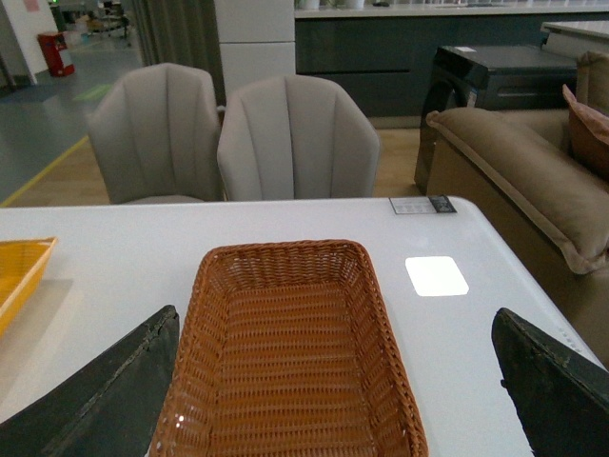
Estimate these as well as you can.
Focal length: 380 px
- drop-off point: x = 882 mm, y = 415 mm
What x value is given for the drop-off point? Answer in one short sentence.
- The x value given for the drop-off point is 882 mm.
- how about the yellow tray located at (x=19, y=268), is it farther than 40 centimetres from the camera
Answer yes or no.
- yes
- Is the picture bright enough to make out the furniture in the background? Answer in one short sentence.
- Yes, the scene is lit well enough to make out the furniture in the background.
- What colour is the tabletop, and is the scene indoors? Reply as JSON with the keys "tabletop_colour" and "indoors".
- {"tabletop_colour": "white", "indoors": true}
- Is the separation between pixel (x=404, y=240) and the camera under 120 centimetres? Answer yes or no.
- yes
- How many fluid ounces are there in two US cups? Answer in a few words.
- 16 US fluid ounces
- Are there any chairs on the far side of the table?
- Yes, there are.
- Which has the larger distance to the camera, pixel (x=342, y=106) or the basket located at (x=296, y=353)?
- pixel (x=342, y=106)
